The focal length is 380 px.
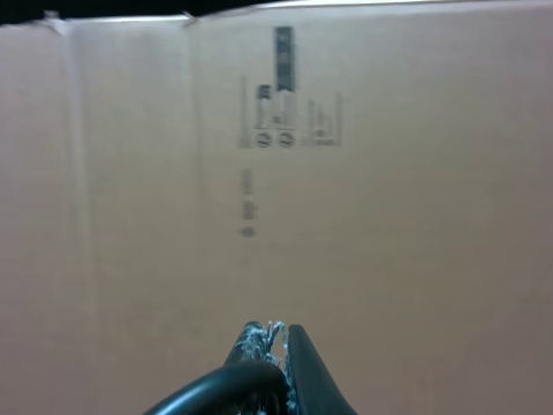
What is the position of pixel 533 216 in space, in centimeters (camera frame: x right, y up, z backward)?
(27.6, -0.9, -39.2)

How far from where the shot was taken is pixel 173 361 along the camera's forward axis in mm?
445

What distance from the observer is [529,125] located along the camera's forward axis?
1.254ft

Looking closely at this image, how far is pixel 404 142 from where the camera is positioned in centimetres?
39.5

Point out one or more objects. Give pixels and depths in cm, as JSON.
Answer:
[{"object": "cardboard wall", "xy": [437, 173], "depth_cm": 39.6}]

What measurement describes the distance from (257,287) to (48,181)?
270 mm

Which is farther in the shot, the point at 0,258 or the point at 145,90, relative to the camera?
the point at 0,258

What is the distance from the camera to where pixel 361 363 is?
1.402 ft

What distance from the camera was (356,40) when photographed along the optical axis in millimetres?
387

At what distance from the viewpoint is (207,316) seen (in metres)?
0.436

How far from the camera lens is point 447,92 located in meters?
0.385

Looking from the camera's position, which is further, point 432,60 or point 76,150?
point 76,150

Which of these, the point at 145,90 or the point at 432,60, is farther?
the point at 145,90

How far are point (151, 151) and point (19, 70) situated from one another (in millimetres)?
177

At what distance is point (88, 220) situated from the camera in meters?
0.436

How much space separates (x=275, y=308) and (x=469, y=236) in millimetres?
228

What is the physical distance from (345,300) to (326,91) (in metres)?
0.230

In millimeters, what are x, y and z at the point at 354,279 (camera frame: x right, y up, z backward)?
(87, -80, -417)
